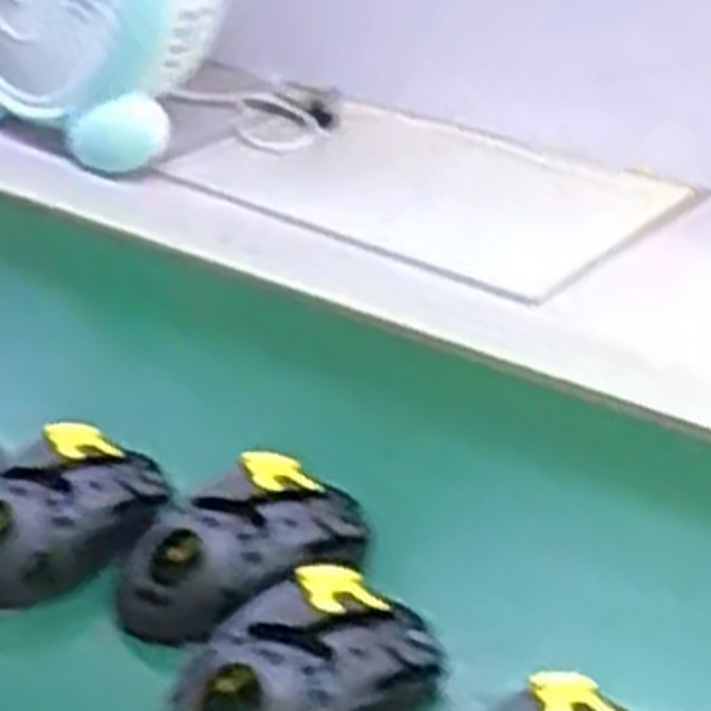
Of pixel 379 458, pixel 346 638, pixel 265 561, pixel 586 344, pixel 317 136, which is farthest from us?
pixel 317 136

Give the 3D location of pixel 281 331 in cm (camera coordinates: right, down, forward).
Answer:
(-4.6, -1.5, 90.5)

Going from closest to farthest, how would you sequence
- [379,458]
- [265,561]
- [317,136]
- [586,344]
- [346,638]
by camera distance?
[346,638], [265,561], [586,344], [379,458], [317,136]

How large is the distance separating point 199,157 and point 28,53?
5.61 inches

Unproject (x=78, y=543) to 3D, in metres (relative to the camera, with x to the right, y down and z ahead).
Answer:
(-0.115, 0.079, 0.596)

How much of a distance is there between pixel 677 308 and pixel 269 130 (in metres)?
0.37

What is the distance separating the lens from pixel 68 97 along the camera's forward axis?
38.70 inches

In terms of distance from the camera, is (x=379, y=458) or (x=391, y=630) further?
(x=379, y=458)

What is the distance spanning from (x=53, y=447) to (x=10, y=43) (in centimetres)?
46.9

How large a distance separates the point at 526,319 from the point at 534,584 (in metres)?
0.15

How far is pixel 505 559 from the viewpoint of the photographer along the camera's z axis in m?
0.84

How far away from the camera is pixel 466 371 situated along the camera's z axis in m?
0.83

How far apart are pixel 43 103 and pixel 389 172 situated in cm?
26.9

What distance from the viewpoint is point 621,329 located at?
32.27 inches

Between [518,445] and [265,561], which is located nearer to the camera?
[265,561]

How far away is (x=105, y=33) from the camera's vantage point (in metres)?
0.93

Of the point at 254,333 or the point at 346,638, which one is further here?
the point at 254,333

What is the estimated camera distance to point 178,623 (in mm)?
568

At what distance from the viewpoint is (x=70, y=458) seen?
638mm

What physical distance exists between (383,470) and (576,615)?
146mm

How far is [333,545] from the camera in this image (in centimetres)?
61.1

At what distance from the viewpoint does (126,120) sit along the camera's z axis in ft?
3.16

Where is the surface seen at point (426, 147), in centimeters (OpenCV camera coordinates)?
(5.3, -15.7, 111.6)
